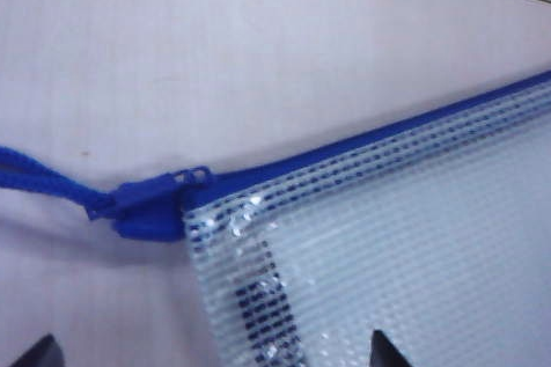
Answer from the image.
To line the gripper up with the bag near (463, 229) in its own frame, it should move 7 centimeters to the right and 3 centimeters down.
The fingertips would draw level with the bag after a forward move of 6 centimeters.
